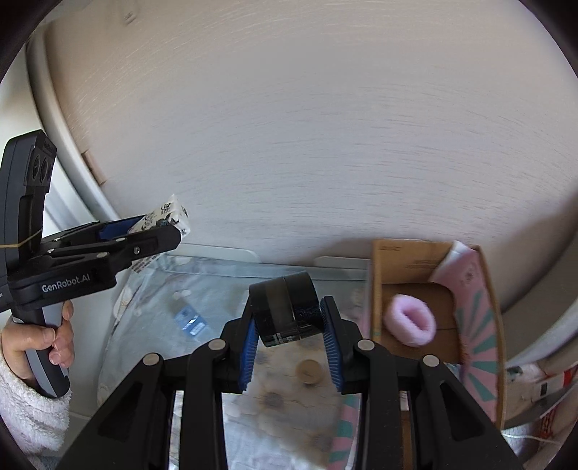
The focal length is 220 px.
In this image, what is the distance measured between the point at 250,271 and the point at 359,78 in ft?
1.148

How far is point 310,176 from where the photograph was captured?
0.241m

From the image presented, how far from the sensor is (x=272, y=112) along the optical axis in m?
0.190

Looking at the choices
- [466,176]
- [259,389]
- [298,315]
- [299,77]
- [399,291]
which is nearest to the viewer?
[298,315]

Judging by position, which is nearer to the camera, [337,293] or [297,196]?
[297,196]

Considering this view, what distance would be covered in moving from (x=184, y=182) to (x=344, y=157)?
216 millimetres

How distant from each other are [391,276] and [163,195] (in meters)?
0.374

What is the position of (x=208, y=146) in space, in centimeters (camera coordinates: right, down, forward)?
(-9.3, -11.7, 23.3)

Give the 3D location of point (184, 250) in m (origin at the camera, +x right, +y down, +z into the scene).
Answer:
(-0.211, 0.010, 0.426)

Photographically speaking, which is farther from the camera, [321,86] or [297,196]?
[297,196]

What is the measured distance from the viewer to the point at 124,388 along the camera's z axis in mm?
48

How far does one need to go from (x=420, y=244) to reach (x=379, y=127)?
166mm

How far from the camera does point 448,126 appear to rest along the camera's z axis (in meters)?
0.151

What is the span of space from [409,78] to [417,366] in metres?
0.210

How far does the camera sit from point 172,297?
15.82 inches

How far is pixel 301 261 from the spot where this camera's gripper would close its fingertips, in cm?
24.1

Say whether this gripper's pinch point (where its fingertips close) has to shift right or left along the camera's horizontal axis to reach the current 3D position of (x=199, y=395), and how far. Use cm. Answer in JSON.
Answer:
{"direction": "left", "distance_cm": 2.7}

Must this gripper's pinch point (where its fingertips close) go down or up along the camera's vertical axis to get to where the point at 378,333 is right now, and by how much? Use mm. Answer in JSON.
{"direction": "down", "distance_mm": 54}

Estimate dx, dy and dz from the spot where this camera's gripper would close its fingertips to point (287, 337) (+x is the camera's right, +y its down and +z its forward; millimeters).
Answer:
(-1, 9, -24)

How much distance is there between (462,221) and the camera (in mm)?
225

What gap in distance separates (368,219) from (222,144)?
20.0 centimetres

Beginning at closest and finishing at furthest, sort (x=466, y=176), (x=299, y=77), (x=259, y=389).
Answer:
1. (x=299, y=77)
2. (x=466, y=176)
3. (x=259, y=389)

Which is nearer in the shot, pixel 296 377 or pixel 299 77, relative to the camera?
pixel 299 77

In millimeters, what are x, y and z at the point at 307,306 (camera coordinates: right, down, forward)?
(10, 29, 105)

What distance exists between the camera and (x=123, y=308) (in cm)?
37.5

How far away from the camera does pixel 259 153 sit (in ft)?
0.759

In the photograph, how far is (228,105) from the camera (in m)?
0.189
